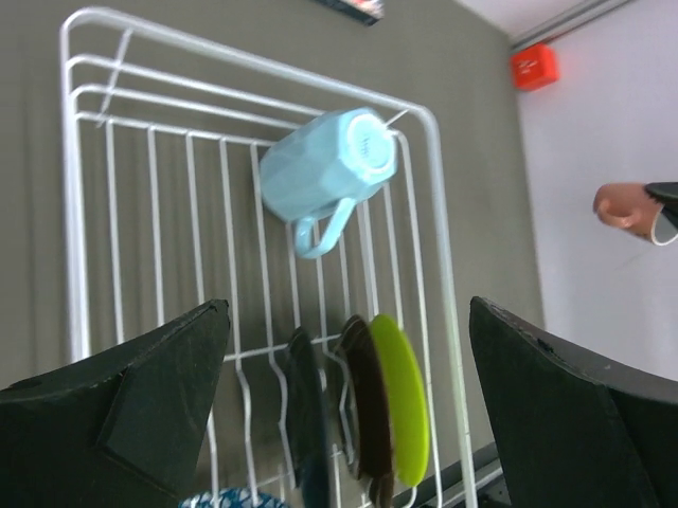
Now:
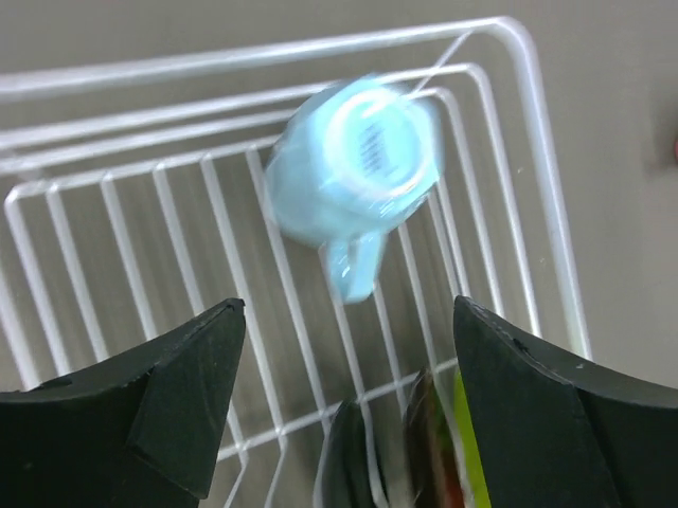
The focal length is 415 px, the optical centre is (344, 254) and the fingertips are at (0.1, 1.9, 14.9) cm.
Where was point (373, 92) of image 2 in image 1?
[372, 115]
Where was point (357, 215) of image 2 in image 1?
[353, 178]
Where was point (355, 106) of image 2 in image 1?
[362, 119]
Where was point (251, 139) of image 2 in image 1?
[254, 137]
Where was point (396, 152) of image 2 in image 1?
[377, 151]
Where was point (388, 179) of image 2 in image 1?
[371, 163]
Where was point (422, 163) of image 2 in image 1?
[389, 160]
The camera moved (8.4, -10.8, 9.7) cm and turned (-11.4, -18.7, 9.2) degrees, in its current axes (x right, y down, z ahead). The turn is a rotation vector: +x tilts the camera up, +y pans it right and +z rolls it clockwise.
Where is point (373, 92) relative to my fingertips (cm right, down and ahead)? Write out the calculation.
Match in image 1: (372, 115)
Lens distortion: small
Corrected for the turn = (372, 115) rotated by (11.4, 18.7, -9.2) degrees = (491, -16)
Parallax in x = 491 − 373 = 118 px
Pixels from centre = 491 − 344 = 147 px
Depth = (focal length × move right − pixels from centre × move ahead) ÷ parallax = (415 × 8.4 − 147 × 9.7) ÷ 118 = (3486 − 1425.9) ÷ 118 = 2060.1 ÷ 118 = 17.5 cm
Right of the camera = (x − centre x) × depth ÷ focal length = (373 − 344) × 17.5 ÷ 415 = 1.2 cm
Down from the camera = (y − centre y) × depth ÷ focal length = (92 − 254) × 17.5 ÷ 415 = -6.8 cm
Offset = (right, down, depth) − fingertips = (1.2, -6.8, 17.5) − (0.1, 1.9, 14.9) = (1.1, -8.7, 2.6) cm
Between the fingers? no
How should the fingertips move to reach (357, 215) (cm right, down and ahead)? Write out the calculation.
Match in image 1: (353, 178)
Lens distortion: small
Corrected for the turn = (353, 178) rotated by (11.4, 18.7, -9.2) degrees = (478, 68)
Parallax in y = 68 − 215 = -147 px
Pixels from centre = 68 − 254 = -186 px
Depth = (focal length × move down − pixels from centre × move ahead) ÷ parallax = (415 × (-10.8) − (-186) × 9.7) ÷ (-147) = (-4482 − (-1804.2)) ÷ (-147) = -2677.8 ÷ (-147) = 18.2 cm
Right of the camera = (x − centre x) × depth ÷ focal length = (357 − 344) × 18.2 ÷ 415 = 0.6 cm
Down from the camera = (y − centre y) × depth ÷ focal length = (215 − 254) × 18.2 ÷ 415 = -1.7 cm
Offset = (right, down, depth) − fingertips = (0.6, -1.7, 18.2) − (0.1, 1.9, 14.9) = (0.5, -3.6, 3.3) cm
Between the fingers? no
